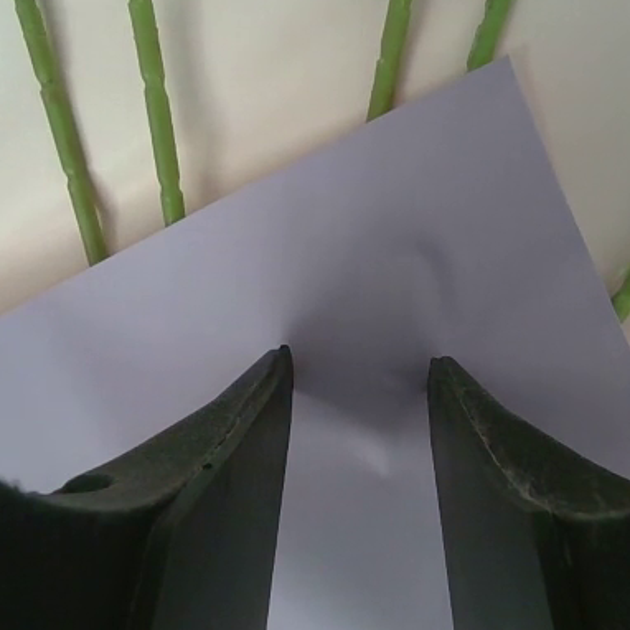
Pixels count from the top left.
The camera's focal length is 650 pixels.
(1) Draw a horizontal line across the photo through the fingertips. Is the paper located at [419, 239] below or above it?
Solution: Above.
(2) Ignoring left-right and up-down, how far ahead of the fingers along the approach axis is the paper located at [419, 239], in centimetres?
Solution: Approx. 1.8 cm.
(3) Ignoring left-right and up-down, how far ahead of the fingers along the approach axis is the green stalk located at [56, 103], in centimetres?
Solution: Approx. 5.2 cm.
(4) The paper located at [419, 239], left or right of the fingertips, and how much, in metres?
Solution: 0.013 m right.
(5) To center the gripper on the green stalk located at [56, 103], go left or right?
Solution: Left.
